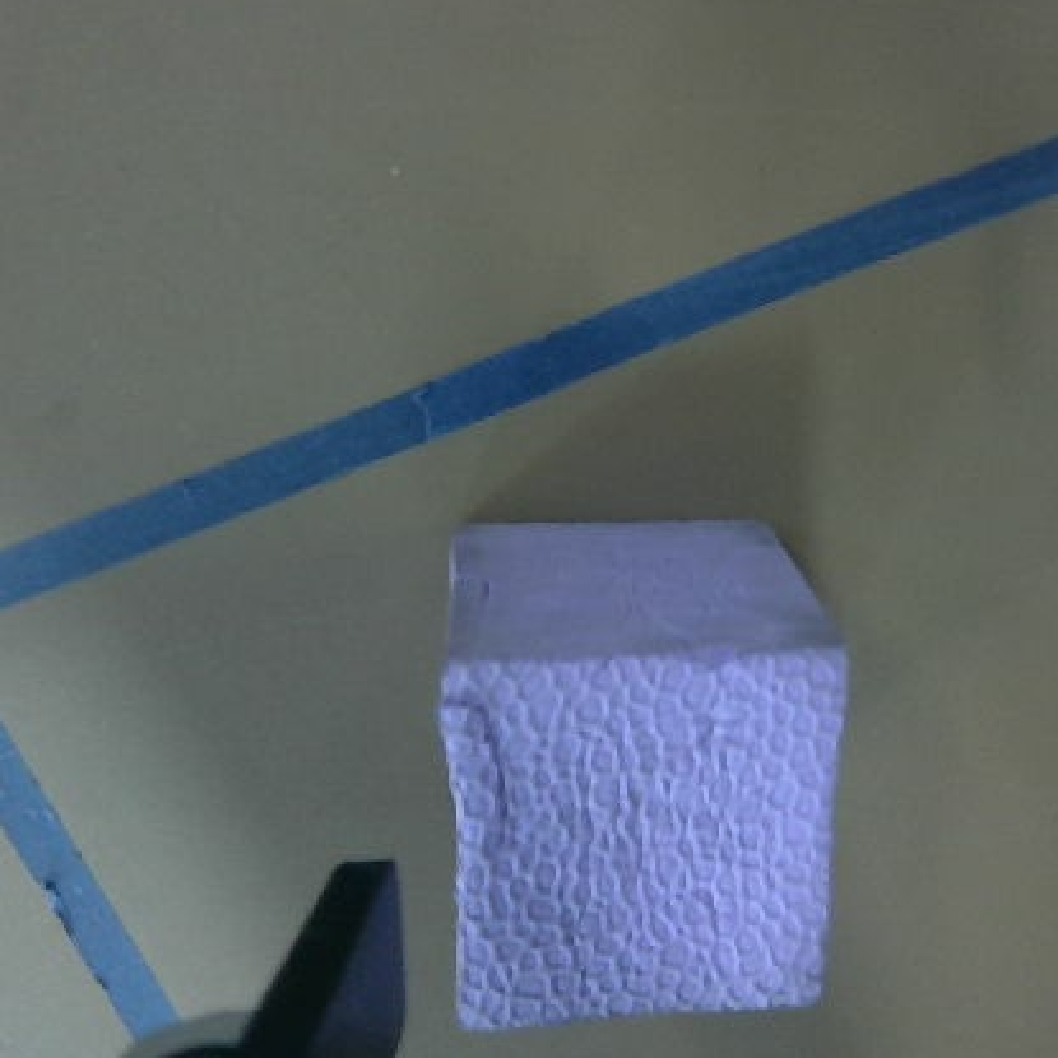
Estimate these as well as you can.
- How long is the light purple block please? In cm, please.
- 8.0 cm
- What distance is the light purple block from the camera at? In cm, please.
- 16.3 cm
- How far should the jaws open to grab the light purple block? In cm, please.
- 5.4 cm
